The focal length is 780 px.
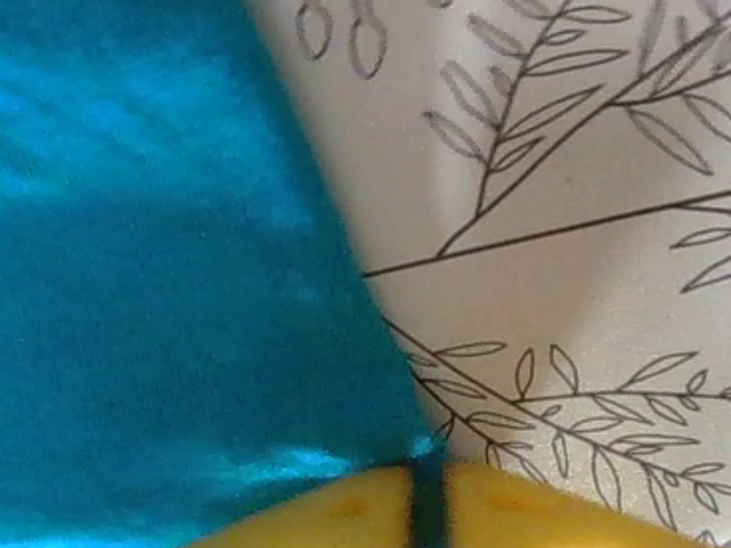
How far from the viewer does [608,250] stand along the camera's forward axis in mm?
77

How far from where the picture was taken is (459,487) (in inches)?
3.32

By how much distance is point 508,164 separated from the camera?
75 millimetres

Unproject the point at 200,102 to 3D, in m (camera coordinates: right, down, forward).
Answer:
(-0.016, -0.017, 0.077)

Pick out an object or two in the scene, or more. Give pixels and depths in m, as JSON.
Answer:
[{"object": "shirt", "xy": [16, 228], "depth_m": 0.087}]

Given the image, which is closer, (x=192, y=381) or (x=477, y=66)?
(x=477, y=66)

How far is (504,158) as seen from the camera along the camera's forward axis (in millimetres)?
75

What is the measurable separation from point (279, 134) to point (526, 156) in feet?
0.081

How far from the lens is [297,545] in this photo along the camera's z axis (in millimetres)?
75

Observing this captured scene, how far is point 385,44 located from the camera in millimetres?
73

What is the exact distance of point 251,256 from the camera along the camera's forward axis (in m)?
0.084

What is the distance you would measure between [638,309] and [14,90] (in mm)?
67

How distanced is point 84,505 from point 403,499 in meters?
0.044

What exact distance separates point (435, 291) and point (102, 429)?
4.5 centimetres

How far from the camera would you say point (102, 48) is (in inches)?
2.99

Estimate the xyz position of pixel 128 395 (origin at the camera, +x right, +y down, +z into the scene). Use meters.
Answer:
(-0.028, 0.014, 0.095)
